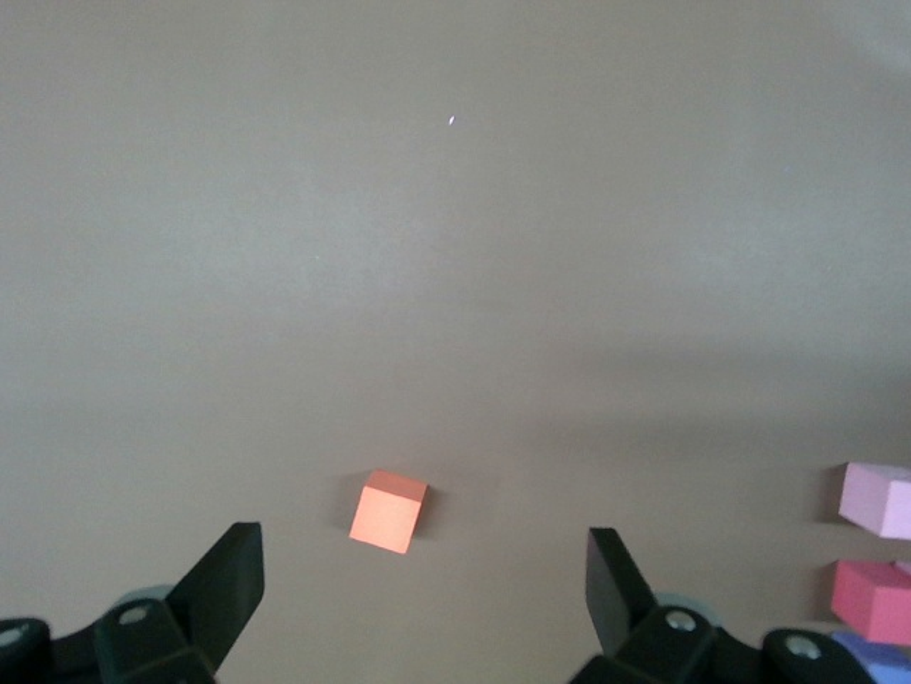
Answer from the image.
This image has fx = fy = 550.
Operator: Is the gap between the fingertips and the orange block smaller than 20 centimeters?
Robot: Nope
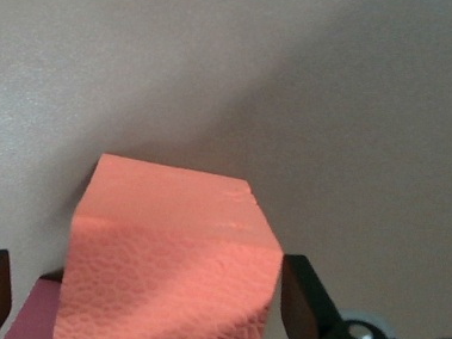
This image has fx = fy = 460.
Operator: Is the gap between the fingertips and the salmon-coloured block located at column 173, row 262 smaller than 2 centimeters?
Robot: Nope
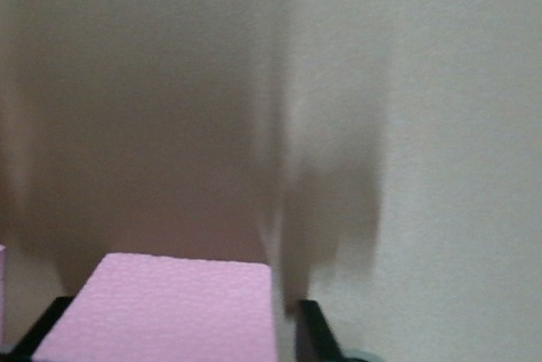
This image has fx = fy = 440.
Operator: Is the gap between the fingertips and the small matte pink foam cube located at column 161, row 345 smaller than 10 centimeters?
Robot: Yep
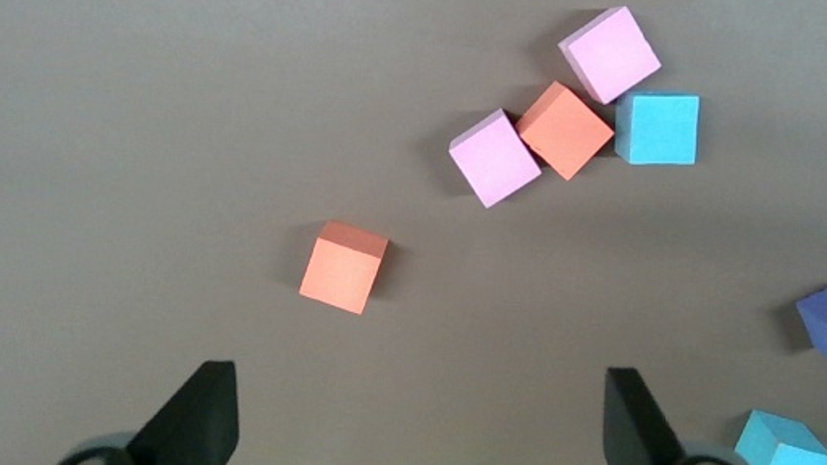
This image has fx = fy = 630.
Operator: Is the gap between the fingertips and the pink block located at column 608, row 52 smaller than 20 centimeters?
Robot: Nope
